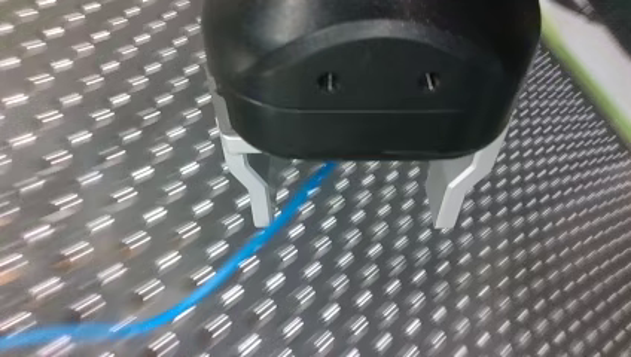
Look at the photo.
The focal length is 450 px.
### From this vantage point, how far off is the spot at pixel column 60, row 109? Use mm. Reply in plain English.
About 187 mm.

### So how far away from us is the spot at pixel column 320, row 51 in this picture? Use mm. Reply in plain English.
73 mm from the camera.

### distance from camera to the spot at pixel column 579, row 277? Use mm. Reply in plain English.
306 mm, roughly.

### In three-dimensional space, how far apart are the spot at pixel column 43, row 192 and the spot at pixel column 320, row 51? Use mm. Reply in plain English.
It's about 139 mm.

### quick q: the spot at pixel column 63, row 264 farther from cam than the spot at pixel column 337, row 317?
nope

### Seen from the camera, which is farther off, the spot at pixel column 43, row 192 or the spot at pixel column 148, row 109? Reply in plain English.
Farther: the spot at pixel column 148, row 109

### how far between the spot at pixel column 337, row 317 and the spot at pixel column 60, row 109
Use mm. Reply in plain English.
Around 145 mm.

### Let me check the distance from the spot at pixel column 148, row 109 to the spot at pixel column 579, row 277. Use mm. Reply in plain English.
Best guess: 289 mm.

